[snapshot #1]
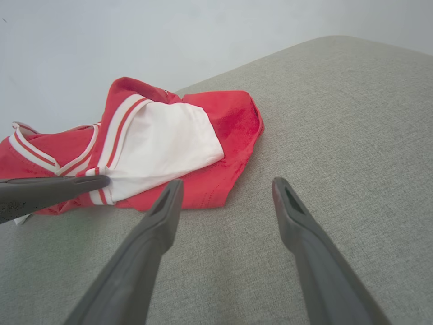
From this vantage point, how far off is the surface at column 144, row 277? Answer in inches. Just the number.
2.7
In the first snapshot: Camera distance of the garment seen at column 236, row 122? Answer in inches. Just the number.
9.2
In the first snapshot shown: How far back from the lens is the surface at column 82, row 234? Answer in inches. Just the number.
8.7
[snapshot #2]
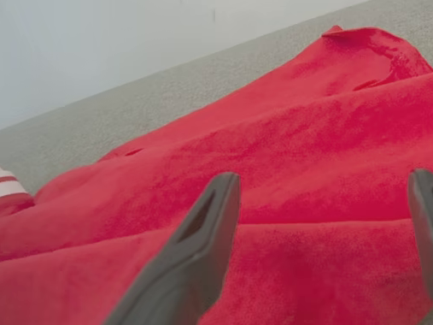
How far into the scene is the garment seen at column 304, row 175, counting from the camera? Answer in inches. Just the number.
7.6
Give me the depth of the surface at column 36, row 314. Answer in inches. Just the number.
8.6
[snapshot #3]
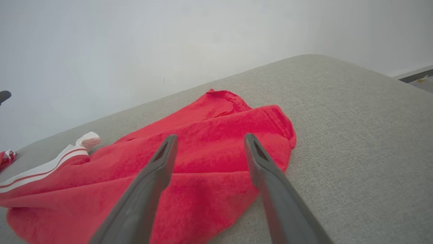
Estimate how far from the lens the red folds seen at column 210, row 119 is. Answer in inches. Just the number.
8.6
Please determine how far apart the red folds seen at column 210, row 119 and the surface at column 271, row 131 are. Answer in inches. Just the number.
3.1
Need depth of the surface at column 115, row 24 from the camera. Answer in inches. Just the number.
19.9
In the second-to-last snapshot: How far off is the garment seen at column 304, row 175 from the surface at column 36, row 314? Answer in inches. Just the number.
5.5
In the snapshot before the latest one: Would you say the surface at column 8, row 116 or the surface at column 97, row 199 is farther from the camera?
surface at column 8, row 116
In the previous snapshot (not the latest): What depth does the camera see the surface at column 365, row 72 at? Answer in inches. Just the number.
10.7
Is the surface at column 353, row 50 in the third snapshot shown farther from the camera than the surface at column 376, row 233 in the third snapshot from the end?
Yep.
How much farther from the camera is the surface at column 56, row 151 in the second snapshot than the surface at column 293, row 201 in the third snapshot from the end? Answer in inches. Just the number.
12.2
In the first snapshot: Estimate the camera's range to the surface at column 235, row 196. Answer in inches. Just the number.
7.7
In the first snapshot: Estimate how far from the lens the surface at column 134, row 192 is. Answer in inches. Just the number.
8.6
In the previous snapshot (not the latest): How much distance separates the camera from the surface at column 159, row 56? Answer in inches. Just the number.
27.7
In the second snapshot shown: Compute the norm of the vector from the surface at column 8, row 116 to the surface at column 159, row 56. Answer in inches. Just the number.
11.1
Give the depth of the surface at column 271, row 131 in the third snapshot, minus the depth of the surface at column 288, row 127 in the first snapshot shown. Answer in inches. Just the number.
-1.6
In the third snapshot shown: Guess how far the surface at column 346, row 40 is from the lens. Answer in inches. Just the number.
23.5
